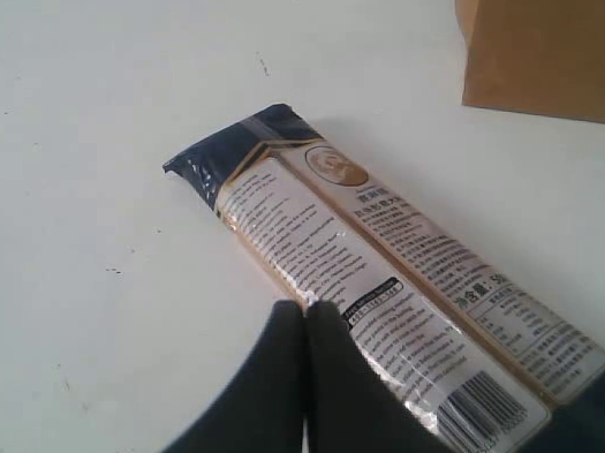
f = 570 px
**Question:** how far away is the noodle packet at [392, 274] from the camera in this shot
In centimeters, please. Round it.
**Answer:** about 27 centimeters

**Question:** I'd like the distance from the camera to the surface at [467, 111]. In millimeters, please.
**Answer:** about 411 millimeters

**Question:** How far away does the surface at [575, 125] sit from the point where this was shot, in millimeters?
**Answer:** about 388 millimeters

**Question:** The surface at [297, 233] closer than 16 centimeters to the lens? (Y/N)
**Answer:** N

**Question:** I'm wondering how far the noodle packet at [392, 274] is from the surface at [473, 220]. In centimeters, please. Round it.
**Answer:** about 9 centimeters

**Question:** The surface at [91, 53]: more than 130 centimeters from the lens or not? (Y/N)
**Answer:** N

